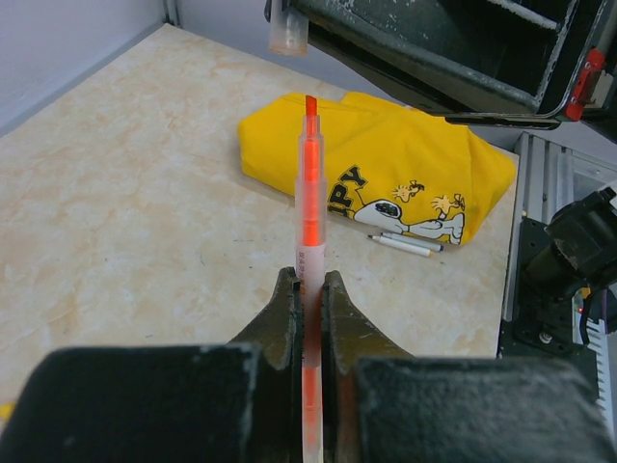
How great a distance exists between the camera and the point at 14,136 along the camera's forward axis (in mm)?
516

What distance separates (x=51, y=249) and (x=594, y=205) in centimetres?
59.2

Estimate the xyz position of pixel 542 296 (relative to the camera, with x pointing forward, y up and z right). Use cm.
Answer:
(47.3, -8.2, 29.0)

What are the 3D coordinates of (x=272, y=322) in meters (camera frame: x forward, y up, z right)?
(0.093, -0.022, -0.010)

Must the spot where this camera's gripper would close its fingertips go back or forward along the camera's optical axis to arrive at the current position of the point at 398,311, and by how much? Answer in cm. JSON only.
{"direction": "forward", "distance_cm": 29.8}

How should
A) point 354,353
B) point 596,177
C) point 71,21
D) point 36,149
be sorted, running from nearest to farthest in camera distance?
point 354,353 → point 36,149 → point 71,21 → point 596,177

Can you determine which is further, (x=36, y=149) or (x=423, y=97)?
(x=36, y=149)

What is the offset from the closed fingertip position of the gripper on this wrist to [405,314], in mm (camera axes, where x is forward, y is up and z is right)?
(296, -79, 108)

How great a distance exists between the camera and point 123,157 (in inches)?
20.53

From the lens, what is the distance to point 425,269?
0.484m

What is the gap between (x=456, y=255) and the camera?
1.653 feet

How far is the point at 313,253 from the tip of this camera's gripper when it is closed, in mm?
31

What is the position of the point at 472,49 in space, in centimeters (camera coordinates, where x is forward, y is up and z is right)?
(11.0, 5.4, 4.7)

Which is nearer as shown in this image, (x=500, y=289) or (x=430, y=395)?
(x=430, y=395)

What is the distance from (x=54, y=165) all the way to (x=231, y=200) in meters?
0.241

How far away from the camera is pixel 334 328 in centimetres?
8.9

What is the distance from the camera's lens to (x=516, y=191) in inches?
23.27

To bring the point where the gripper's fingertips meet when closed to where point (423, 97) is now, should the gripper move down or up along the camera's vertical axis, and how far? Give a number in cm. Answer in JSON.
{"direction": "up", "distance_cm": 6.3}

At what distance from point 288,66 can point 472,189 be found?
41.8 cm

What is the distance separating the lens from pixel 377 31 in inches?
3.77

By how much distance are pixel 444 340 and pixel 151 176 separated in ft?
1.408

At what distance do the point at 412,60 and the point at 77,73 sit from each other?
697 millimetres

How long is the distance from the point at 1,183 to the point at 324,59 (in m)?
0.529

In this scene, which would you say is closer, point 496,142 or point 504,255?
point 504,255

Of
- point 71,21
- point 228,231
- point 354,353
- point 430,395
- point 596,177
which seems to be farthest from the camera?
point 596,177

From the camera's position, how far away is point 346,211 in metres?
0.493

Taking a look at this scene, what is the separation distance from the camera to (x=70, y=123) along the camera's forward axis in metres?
0.543
